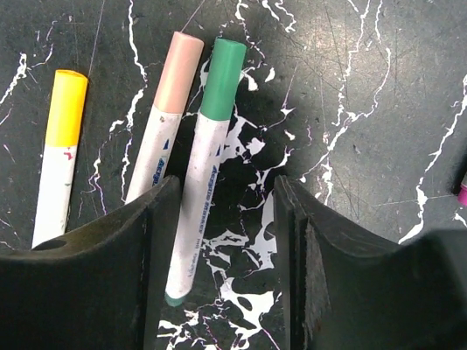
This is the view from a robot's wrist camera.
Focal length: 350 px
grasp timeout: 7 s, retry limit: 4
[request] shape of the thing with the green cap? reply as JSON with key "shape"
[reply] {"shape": "cylinder"}
[request] What is the depth value of the peach plastic cap located at (179, 70)?
[reply] 13.1 centimetres
[request] In the real world, how wide is the green plastic cap located at (221, 76)?
[reply] 1.2 centimetres
[request] longest dimension the green plastic cap located at (221, 76)
[reply] 3.1 centimetres
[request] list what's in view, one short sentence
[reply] Three capped markers with white barrels, a black gripper and a partly visible pink object are on or over a dark, white-veined surface.
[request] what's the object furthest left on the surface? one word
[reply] Marker
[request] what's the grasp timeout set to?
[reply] 7 s
